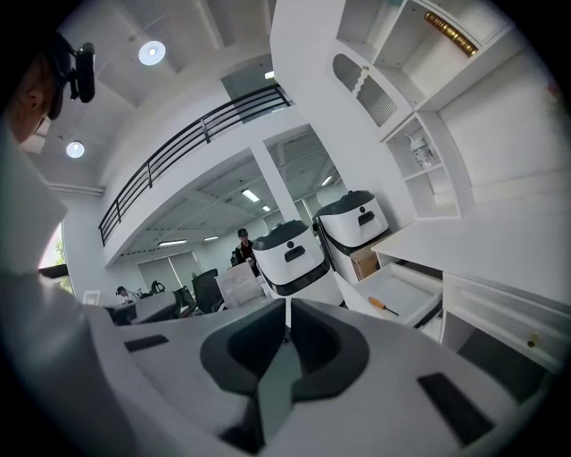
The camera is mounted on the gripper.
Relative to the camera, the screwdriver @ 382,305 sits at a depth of forty-six centimetres.
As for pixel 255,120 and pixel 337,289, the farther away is pixel 255,120.
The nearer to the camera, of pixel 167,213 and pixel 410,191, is pixel 410,191.
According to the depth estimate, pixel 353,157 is one hundred twenty-nine centimetres from the camera.
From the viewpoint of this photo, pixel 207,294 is one hundred forty-nine centimetres away.
